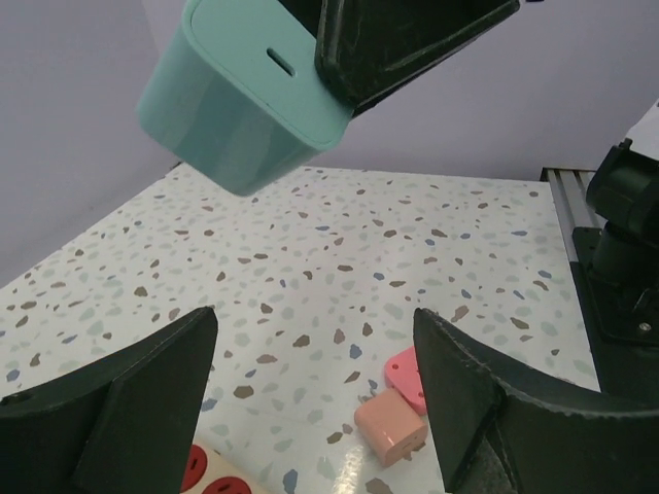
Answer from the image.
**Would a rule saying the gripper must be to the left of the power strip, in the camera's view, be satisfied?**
No.

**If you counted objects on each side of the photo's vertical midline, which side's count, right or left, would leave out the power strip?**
Right.

